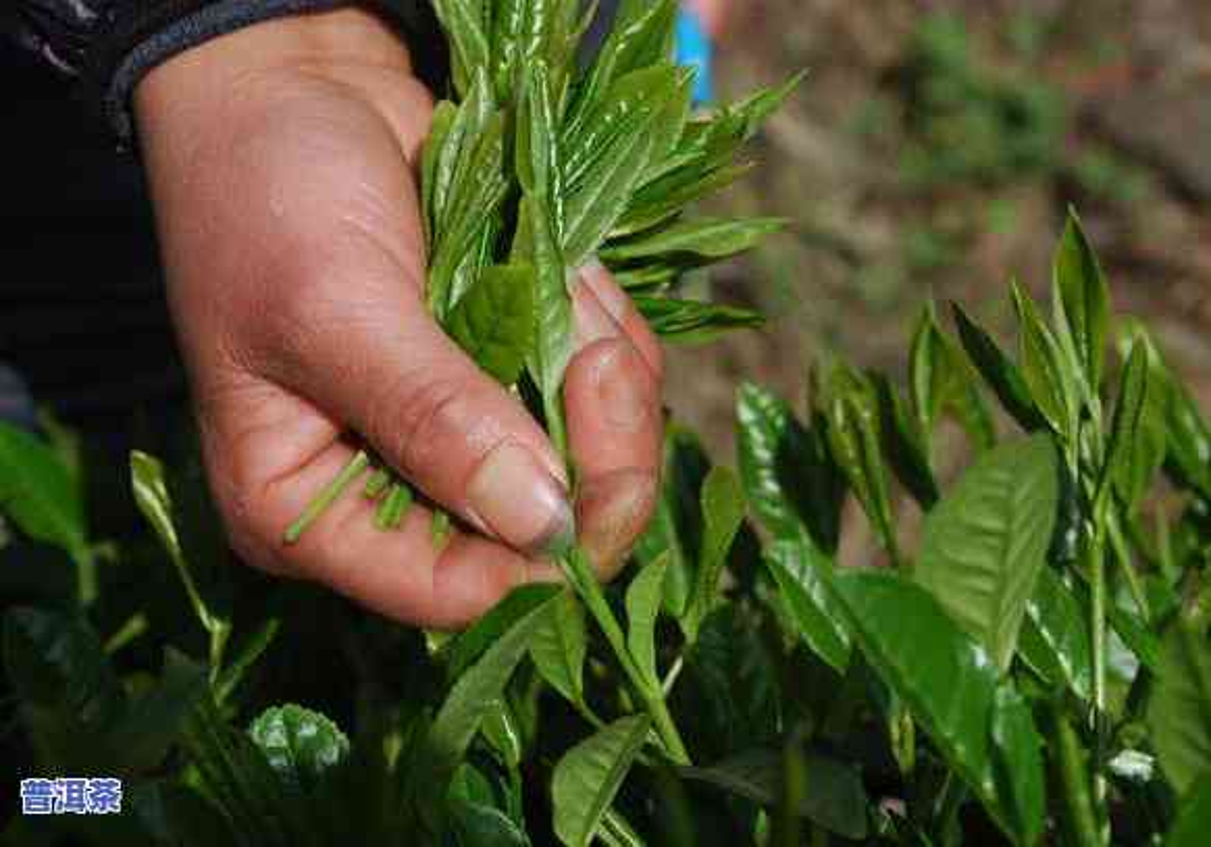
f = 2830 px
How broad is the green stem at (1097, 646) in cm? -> 0.3
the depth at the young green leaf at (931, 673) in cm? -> 53.6
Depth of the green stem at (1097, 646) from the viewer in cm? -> 59.0
